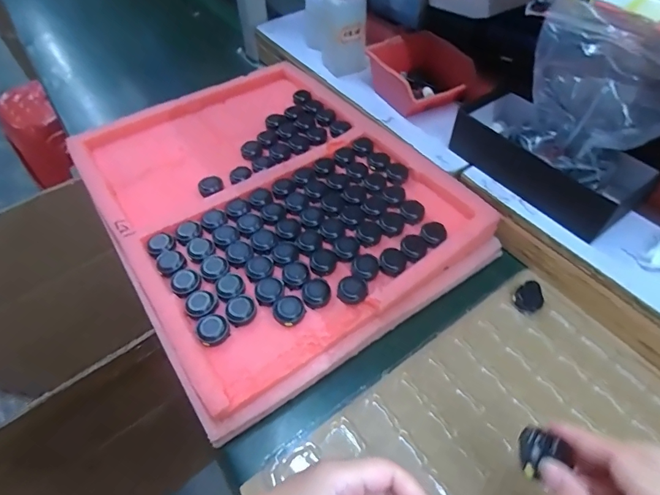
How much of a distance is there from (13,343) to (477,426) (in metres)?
1.027

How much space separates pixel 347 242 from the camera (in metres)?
0.447

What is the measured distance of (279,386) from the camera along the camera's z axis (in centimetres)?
37.2

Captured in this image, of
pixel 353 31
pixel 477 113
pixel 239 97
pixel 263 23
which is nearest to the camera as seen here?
pixel 477 113

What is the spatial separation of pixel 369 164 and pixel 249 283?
22.8 centimetres

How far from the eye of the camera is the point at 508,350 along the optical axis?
1.344ft

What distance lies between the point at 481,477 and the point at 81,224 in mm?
904

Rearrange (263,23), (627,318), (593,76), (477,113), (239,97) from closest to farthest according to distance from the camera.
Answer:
(593,76)
(627,318)
(477,113)
(239,97)
(263,23)

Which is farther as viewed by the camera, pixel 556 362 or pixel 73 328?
pixel 73 328

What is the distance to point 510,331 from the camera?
0.422 m

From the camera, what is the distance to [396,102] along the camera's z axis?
566mm

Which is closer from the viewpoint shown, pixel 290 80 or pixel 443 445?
pixel 443 445

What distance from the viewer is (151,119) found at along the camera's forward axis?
59.6 cm

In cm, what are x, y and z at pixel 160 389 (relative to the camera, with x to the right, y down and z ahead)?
(-29.7, 24.9, 69.9)

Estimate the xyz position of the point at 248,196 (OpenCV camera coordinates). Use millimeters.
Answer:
(-100, -63, 491)

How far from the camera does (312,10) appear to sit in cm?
62.1

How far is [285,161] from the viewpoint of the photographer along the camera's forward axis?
527 mm

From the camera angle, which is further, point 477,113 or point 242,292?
point 477,113

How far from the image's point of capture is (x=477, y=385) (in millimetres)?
388

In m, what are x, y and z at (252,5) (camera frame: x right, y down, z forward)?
(-0.135, -0.420, 0.693)

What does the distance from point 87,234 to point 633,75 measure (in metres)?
0.994

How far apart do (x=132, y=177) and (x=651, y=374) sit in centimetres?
62.2

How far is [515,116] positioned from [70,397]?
2.337 feet
